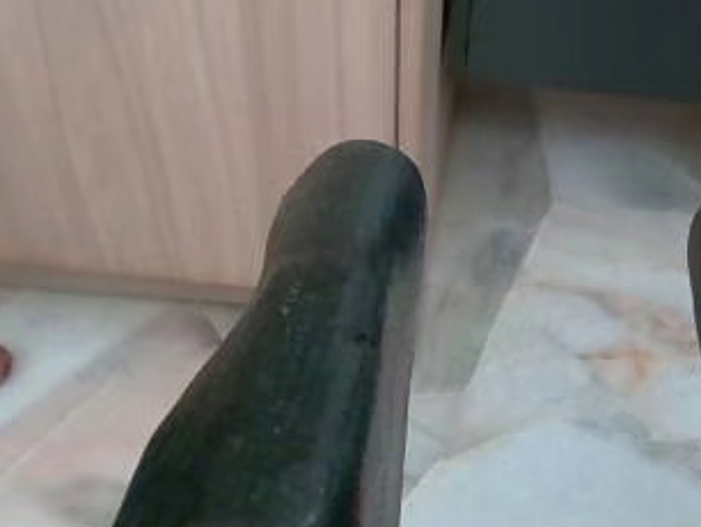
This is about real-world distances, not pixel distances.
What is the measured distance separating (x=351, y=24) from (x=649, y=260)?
493 millimetres

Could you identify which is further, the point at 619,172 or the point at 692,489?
the point at 619,172

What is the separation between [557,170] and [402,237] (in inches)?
39.71

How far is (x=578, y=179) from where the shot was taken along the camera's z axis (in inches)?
41.58

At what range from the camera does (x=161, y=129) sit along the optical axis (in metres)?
0.710

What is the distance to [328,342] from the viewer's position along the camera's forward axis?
6.8cm

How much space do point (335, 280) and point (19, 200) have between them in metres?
0.761

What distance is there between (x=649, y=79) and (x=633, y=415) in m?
0.302

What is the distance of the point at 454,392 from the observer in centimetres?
84.8

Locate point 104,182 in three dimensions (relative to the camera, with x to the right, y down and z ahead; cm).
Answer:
(-18.9, -6.5, 75.8)

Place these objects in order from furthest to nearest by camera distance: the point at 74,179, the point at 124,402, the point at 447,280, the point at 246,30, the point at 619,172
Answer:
the point at 619,172
the point at 447,280
the point at 124,402
the point at 74,179
the point at 246,30

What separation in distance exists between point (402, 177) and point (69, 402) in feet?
2.614

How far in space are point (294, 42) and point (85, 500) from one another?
0.399 meters

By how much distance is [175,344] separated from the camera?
2.909 ft

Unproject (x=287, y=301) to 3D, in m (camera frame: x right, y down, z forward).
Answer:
(-0.005, 0.003, 0.073)

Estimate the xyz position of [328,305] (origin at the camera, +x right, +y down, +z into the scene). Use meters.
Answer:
(-0.001, 0.003, 0.072)

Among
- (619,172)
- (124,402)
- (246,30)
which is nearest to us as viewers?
(246,30)

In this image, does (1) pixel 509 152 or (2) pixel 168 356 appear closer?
(2) pixel 168 356

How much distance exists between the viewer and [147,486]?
64mm

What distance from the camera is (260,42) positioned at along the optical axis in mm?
640

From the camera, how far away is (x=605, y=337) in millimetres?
889

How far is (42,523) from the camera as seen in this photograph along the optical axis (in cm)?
77.1
